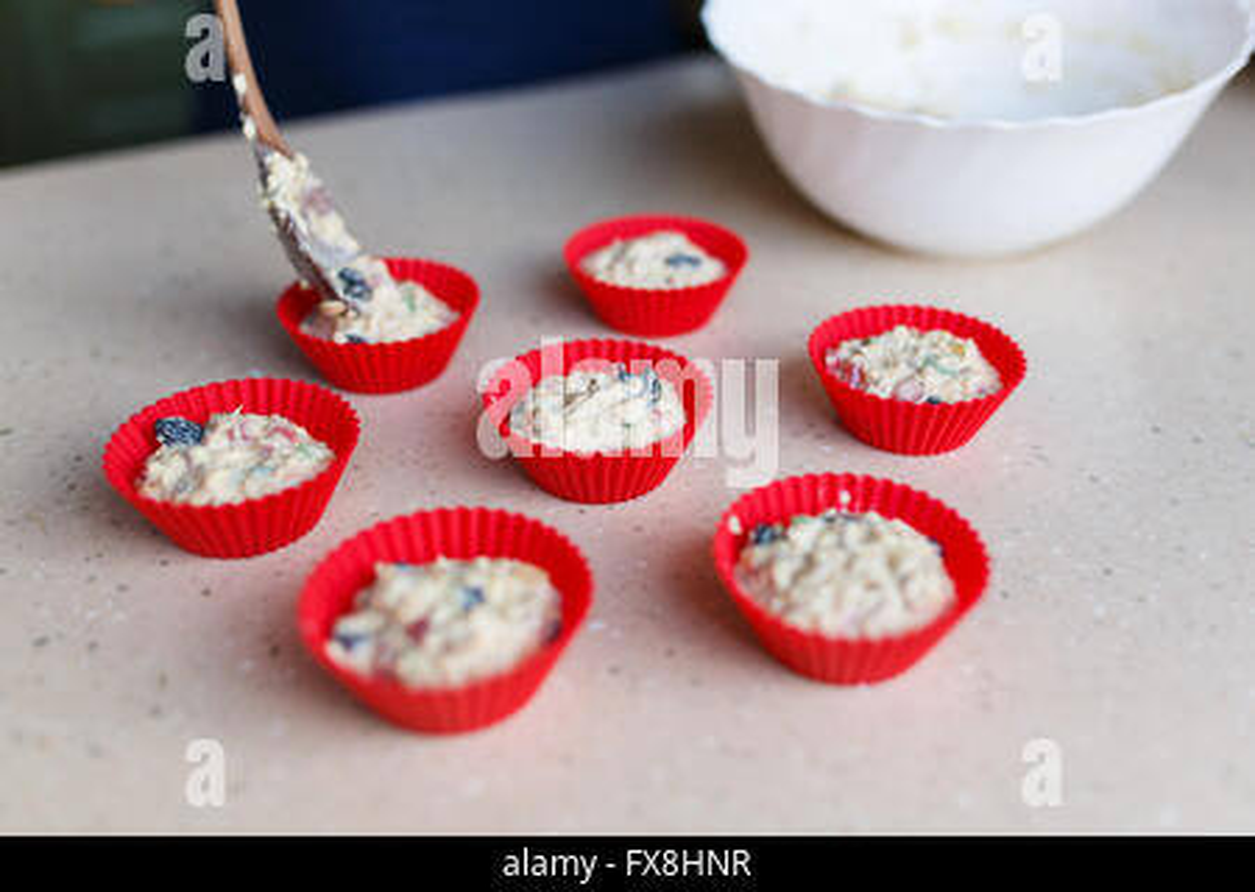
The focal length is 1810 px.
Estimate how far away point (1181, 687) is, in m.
0.429
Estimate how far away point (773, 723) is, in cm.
42.3
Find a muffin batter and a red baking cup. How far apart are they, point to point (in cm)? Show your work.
Muffin batter: pixel (447, 620), depth ≈ 42.0 cm
Red baking cup: pixel (425, 550), depth ≈ 45.4 cm
Difference in the image plane ≈ 1.7 cm
Depth difference = 45.4 − 42.0 = 3.4 cm
Straight-line distance = √(difference in the image plane² + depth difference²) = √(1.7² + 3.4²) = 3.8 cm
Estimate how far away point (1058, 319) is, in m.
0.578
